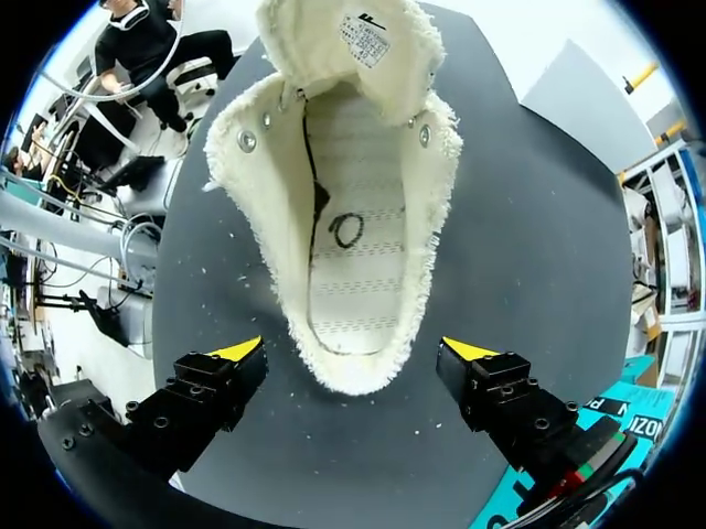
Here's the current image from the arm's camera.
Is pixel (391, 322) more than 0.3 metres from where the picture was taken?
Nope.
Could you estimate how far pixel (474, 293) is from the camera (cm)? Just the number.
16
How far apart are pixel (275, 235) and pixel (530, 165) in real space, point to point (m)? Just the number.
0.26
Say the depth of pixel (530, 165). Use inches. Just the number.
7
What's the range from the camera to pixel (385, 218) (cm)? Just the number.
16
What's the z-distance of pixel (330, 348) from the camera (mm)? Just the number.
142
